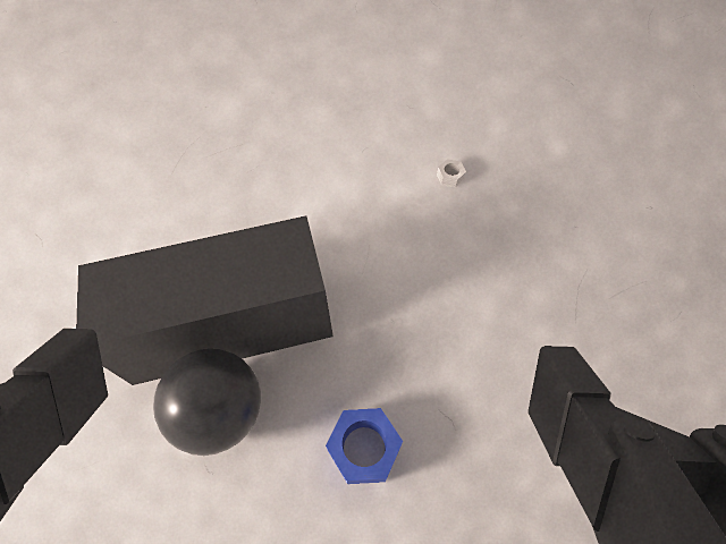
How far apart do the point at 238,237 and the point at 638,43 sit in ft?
0.952

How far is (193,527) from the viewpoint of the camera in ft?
0.593

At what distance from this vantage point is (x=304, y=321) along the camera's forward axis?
195mm

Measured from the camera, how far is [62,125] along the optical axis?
28.4 cm

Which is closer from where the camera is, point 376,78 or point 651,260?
point 651,260

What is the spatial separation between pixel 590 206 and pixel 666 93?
0.104m

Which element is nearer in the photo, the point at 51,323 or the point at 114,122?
the point at 51,323

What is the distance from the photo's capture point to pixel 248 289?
177 millimetres

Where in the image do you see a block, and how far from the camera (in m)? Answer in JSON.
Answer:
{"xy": [205, 298], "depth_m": 0.175}

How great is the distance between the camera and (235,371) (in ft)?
0.577

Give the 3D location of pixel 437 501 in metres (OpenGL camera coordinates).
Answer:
(0.028, -0.088, -0.185)

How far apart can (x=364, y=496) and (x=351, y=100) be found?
8.62 inches

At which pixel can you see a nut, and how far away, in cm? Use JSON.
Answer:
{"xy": [369, 422], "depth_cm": 18.8}

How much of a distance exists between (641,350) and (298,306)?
151 millimetres

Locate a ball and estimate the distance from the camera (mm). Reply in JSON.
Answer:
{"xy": [207, 401], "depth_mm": 165}

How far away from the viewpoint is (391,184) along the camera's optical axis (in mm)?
260

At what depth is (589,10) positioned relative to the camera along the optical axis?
33.0 cm

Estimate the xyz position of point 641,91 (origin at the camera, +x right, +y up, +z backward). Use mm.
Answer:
(166, 108, -292)

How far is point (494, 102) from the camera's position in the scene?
0.948ft
